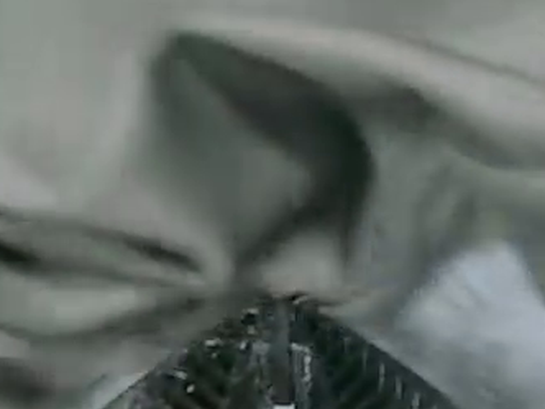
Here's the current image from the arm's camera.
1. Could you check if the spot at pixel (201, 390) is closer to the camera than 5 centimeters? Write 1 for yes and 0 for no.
0
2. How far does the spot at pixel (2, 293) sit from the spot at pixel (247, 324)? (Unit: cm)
Approximately 5.2 centimeters
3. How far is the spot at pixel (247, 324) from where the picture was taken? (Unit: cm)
Approximately 12.6 centimeters
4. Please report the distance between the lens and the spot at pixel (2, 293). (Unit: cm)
Approximately 14.7 centimeters
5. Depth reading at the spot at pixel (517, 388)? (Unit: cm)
Approximately 15.4 centimeters
